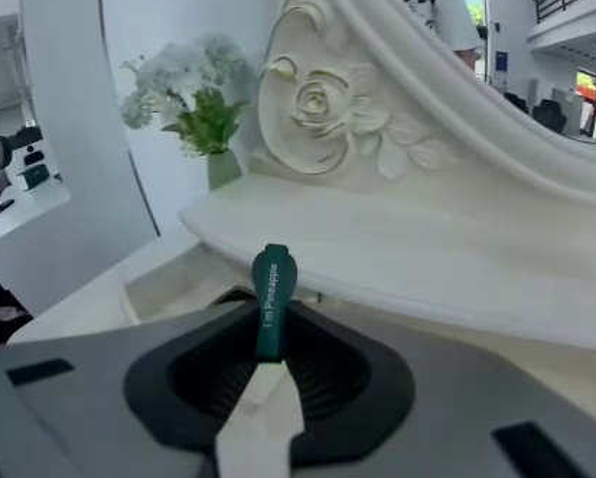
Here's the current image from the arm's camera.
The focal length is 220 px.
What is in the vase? White flowers and green leaves are in the vase.
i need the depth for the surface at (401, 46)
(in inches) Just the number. 4.9
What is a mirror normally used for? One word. Reflection
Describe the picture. A gripper is in front of an ornate white piece of furniture with a carved rose and a mirror, with a flower arrangement beside it.
